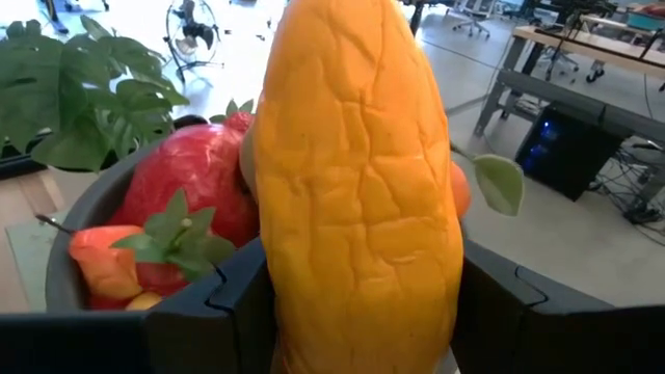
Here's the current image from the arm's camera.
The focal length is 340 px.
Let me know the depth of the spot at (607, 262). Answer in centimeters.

Approximately 183.5 centimeters

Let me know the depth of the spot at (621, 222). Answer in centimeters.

Approximately 215.4 centimeters

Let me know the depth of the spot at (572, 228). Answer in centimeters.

Approximately 203.8 centimeters

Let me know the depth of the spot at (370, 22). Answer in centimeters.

Approximately 6.8 centimeters

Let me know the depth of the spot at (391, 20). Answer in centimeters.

Approximately 7.0 centimeters

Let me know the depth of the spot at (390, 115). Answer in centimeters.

Approximately 6.9 centimeters

